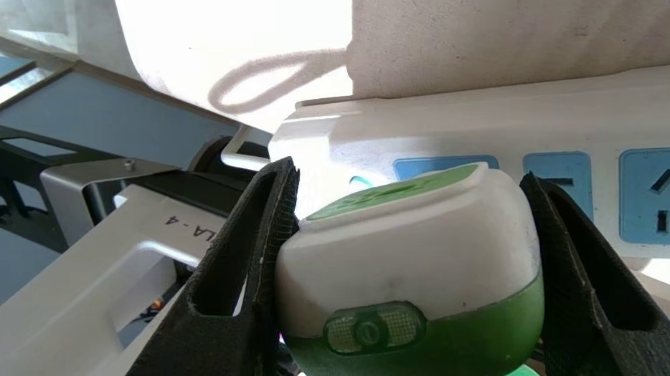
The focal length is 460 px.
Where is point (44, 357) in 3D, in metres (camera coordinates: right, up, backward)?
(-0.204, -0.120, -0.334)

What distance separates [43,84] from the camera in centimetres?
149.0

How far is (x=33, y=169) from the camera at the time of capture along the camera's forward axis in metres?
0.503

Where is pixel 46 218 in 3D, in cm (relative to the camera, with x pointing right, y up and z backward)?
(-32.5, -3.5, -54.2)

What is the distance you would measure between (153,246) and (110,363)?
10.0 centimetres

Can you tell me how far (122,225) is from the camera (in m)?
0.428

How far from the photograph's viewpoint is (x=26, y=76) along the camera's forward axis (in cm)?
151.8

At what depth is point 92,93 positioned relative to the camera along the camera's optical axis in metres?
1.471

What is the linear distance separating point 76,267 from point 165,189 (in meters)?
0.106

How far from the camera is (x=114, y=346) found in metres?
0.377

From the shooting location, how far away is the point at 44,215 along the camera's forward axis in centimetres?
54.2

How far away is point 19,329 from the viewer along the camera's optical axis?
0.346 meters

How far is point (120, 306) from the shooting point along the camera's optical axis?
1.280ft

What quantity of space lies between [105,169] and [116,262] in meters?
0.129

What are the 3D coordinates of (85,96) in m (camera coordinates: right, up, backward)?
(-0.757, 0.279, -1.458)

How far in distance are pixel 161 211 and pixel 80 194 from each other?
0.103 m
